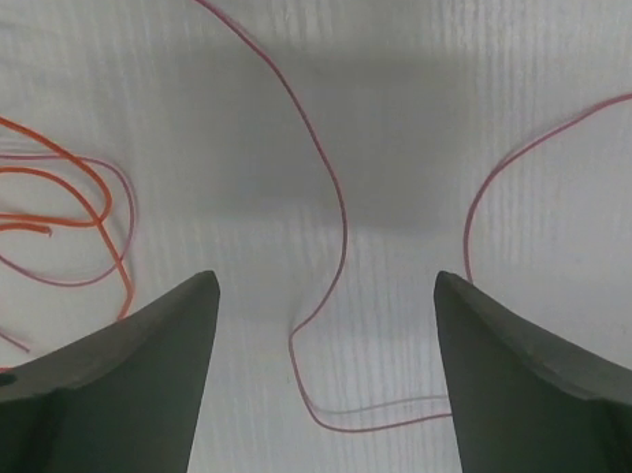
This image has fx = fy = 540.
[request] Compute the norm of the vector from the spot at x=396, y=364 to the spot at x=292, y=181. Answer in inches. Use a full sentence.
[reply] The actual distance between the spot at x=396, y=364 and the spot at x=292, y=181 is close to 3.2 in.
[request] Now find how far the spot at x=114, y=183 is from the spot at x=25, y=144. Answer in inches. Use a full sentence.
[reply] The real-world distance between the spot at x=25, y=144 and the spot at x=114, y=183 is approximately 1.3 in.
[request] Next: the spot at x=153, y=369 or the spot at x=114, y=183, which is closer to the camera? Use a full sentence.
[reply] The spot at x=153, y=369 and the spot at x=114, y=183 differ in depth, and the closer of them is the spot at x=153, y=369.
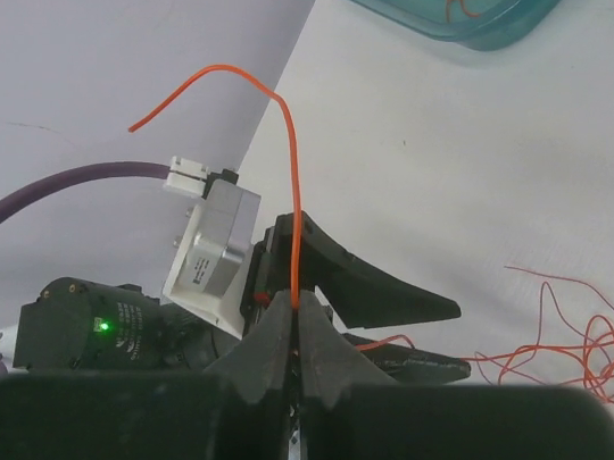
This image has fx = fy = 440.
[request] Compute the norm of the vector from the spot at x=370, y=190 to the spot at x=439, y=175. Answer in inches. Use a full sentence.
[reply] The actual distance between the spot at x=370, y=190 and the spot at x=439, y=175 is close to 3.6 in.
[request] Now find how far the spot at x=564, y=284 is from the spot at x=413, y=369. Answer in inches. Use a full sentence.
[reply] The real-world distance between the spot at x=413, y=369 and the spot at x=564, y=284 is approximately 8.7 in.
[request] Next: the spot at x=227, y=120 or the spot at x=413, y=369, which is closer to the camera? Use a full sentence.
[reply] The spot at x=227, y=120 and the spot at x=413, y=369 differ in depth, and the closer of them is the spot at x=413, y=369.
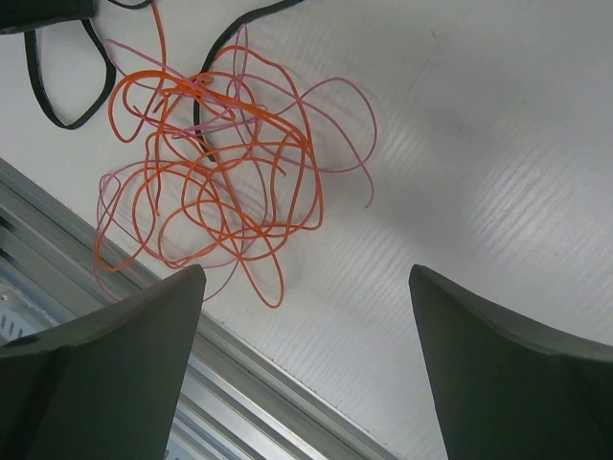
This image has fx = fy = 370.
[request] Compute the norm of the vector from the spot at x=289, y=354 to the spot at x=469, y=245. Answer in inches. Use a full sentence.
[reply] The actual distance between the spot at x=289, y=354 and the spot at x=469, y=245 is close to 5.5 in.
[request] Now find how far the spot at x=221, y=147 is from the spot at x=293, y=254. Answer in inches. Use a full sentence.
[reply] The real-world distance between the spot at x=293, y=254 and the spot at x=221, y=147 is approximately 3.2 in.
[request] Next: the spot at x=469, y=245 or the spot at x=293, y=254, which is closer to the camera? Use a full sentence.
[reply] The spot at x=469, y=245 and the spot at x=293, y=254 differ in depth, and the closer of them is the spot at x=469, y=245.
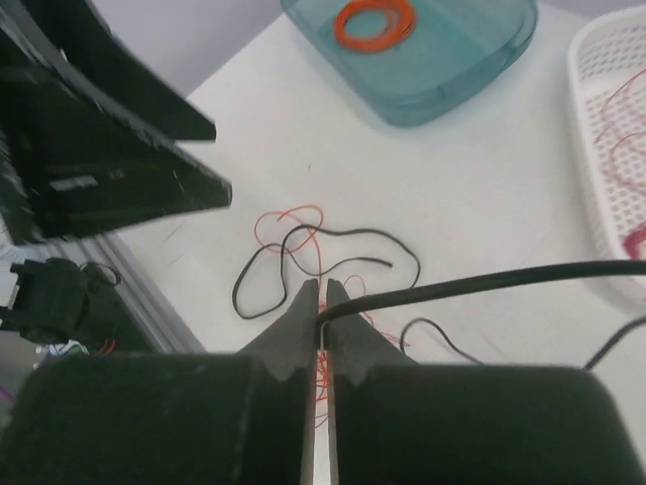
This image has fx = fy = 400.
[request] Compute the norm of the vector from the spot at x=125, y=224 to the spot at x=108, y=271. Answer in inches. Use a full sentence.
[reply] The actual distance between the spot at x=125, y=224 and the spot at x=108, y=271 is close to 18.2 in.
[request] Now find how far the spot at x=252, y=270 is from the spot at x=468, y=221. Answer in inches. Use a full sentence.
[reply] The real-world distance between the spot at x=468, y=221 and the spot at x=252, y=270 is approximately 11.0 in.
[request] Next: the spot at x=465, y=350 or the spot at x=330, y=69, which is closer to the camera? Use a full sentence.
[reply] The spot at x=465, y=350 and the spot at x=330, y=69 differ in depth, and the closer of them is the spot at x=465, y=350.
